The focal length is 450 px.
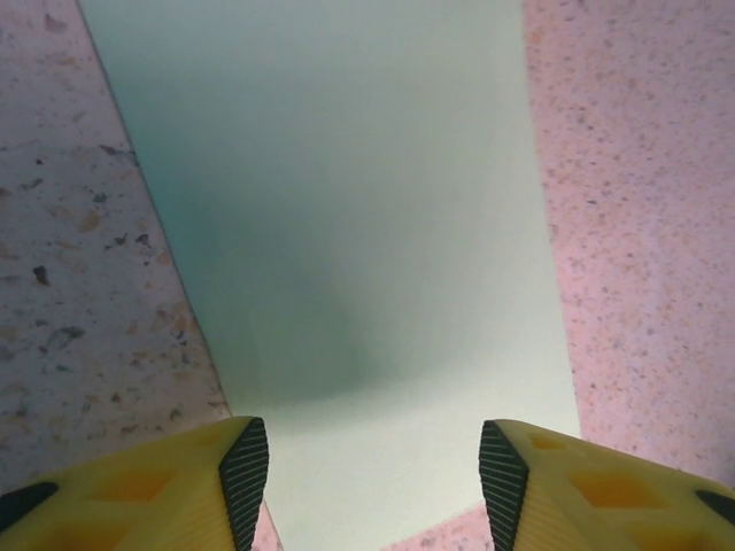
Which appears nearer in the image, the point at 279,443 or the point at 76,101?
the point at 76,101

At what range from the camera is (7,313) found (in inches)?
3.04

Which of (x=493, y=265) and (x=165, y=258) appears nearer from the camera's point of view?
(x=165, y=258)

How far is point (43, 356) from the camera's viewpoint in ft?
0.265

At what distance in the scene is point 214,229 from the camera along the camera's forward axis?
0.094 m

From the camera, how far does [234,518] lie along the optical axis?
0.075m

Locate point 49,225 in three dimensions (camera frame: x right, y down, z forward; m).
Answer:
(-0.056, -0.009, 0.079)

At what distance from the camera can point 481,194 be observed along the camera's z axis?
0.443 ft

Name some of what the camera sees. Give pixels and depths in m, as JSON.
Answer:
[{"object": "mint-green paper sheet", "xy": [357, 208], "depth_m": 0.112}, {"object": "speckled table", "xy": [642, 230], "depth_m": 0.189}]

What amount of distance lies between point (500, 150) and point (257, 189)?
0.078 metres

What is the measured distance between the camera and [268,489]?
4.31 inches

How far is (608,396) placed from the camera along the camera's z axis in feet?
0.631

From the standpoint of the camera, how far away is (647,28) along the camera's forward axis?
0.170 meters

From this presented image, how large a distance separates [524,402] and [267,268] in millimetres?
110

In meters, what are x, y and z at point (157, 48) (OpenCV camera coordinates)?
(-0.040, -0.043, 0.084)

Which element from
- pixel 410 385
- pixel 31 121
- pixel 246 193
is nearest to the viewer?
pixel 31 121

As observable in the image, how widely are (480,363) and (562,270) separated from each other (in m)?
0.049

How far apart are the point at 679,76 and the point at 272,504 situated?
0.224 meters
